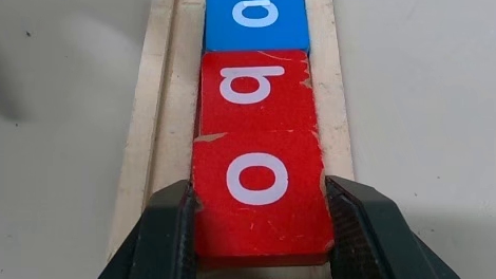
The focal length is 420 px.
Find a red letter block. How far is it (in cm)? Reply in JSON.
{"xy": [252, 91], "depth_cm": 11.7}
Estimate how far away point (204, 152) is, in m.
0.10
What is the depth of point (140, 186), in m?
0.11
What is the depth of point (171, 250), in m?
0.07
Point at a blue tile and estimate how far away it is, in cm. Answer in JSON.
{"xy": [250, 14], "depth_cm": 13.2}
